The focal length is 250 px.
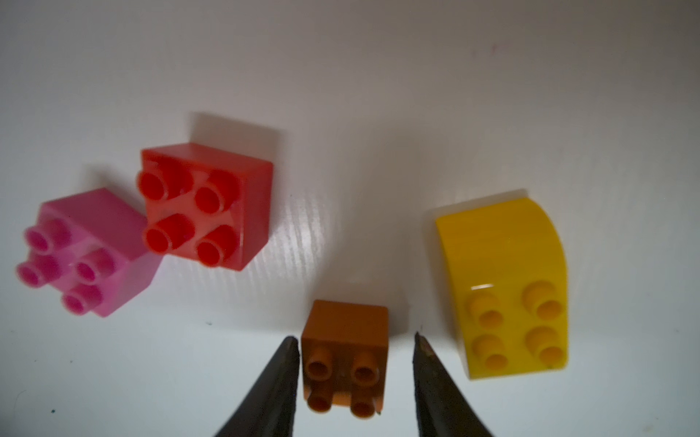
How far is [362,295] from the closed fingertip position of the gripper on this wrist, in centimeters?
2.1

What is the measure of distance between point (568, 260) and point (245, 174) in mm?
113

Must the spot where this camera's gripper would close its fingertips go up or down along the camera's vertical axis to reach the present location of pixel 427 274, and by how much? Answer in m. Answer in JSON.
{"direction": "up", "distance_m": 0.029}

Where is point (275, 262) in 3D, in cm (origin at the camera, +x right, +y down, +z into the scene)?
(-3.1, 1.8, 9.9)

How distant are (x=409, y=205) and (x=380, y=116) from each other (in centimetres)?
3.0

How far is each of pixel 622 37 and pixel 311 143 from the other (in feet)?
0.303

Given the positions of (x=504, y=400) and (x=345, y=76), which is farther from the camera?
(x=504, y=400)

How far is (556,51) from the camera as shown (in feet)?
0.227

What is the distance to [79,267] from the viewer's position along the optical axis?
0.267 feet

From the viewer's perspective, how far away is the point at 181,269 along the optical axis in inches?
4.00

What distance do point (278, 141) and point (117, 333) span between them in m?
0.115

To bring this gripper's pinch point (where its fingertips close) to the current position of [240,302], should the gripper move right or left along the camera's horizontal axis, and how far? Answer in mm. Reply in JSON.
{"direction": "left", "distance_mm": 49}

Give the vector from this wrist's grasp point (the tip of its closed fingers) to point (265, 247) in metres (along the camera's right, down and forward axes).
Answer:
(-0.035, -0.039, 0.002)

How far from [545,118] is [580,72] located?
14mm

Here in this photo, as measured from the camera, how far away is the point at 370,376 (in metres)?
0.081

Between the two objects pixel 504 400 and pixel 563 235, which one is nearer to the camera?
pixel 563 235

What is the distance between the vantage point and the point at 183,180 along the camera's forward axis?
0.074 m

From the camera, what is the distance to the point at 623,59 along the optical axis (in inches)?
2.70

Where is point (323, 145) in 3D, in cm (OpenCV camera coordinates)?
(-1.0, -2.2, 8.2)

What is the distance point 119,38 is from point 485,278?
13.2 cm

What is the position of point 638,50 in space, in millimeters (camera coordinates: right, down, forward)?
(79, -43, 68)

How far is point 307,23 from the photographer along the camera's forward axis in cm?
7.2

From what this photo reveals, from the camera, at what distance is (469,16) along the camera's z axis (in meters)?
0.069

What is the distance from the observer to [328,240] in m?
0.094

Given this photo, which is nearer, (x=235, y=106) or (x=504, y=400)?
(x=235, y=106)
